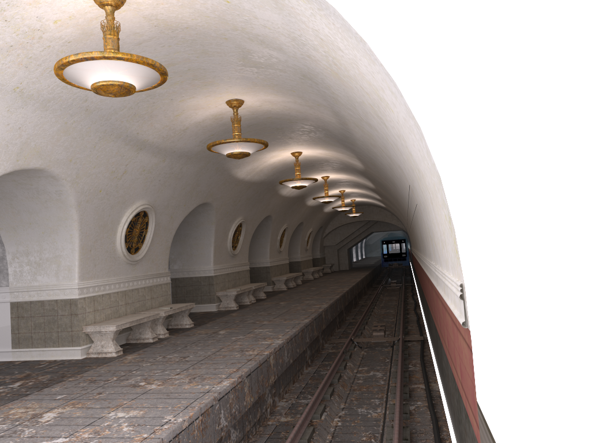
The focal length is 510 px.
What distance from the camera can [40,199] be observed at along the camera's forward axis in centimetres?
792

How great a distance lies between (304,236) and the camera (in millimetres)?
26454

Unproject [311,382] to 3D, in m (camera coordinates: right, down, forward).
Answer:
(0.31, 3.07, 9.77)

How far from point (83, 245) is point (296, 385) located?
15.0 ft

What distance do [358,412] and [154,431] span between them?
4475 mm

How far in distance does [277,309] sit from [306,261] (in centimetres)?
1414

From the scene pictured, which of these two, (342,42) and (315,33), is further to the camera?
(315,33)

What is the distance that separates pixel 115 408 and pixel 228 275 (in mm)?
10108

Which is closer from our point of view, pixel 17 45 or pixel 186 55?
pixel 17 45

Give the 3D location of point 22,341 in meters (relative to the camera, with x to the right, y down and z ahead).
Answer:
(-4.54, 2.00, 8.50)

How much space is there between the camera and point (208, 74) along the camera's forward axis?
7092 mm

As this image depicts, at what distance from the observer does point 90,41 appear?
5.57m

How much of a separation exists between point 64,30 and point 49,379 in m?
4.51

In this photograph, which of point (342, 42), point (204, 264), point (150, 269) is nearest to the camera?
point (342, 42)

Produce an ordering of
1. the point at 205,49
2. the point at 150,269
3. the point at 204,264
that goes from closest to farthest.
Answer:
the point at 205,49
the point at 150,269
the point at 204,264

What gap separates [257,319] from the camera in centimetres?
1158

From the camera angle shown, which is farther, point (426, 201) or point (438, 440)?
point (438, 440)

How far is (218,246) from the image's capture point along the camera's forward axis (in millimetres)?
14569

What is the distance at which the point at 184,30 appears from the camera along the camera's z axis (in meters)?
5.63

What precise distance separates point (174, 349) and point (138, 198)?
9.69ft

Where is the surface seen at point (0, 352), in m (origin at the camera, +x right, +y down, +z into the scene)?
(-4.93, 2.19, 8.57)

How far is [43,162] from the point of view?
6924mm

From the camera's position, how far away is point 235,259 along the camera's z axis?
16.1 meters
